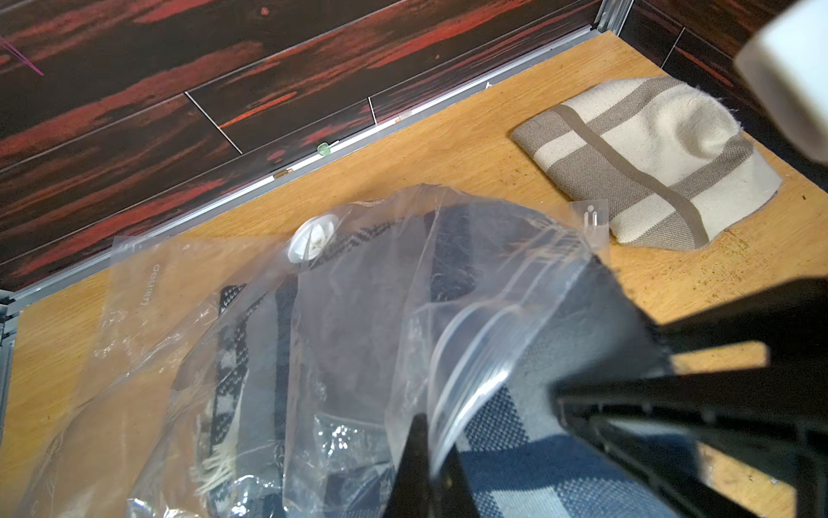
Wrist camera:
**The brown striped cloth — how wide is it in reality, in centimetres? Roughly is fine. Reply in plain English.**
Around 26 cm, I'd say.

